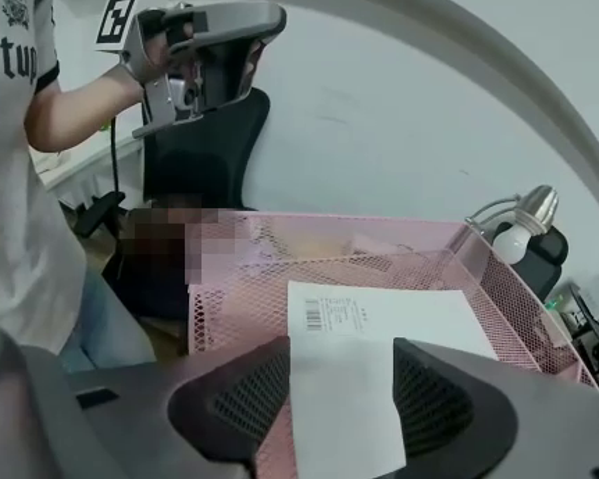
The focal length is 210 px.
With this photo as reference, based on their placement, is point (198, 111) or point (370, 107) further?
point (370, 107)

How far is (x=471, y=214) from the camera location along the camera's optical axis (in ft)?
2.789

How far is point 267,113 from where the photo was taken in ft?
2.457

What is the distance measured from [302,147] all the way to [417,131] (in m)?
0.487

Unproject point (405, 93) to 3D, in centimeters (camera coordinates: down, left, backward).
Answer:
(-55.8, -37.7, -62.8)

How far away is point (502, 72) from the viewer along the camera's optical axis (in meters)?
0.440

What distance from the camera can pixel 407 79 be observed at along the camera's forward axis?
59.2 cm

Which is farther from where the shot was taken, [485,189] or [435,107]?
[485,189]

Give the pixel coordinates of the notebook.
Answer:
(359, 349)

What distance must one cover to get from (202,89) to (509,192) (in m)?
1.259

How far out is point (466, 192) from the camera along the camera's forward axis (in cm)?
79.3

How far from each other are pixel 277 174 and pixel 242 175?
0.171 m

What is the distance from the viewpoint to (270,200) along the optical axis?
1052mm

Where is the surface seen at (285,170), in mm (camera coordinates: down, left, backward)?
(-314, 68, -935)

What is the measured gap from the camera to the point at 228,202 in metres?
0.892

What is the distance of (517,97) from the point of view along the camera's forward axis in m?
0.468

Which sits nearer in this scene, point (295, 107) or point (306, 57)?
point (306, 57)

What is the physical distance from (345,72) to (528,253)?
4.127ft
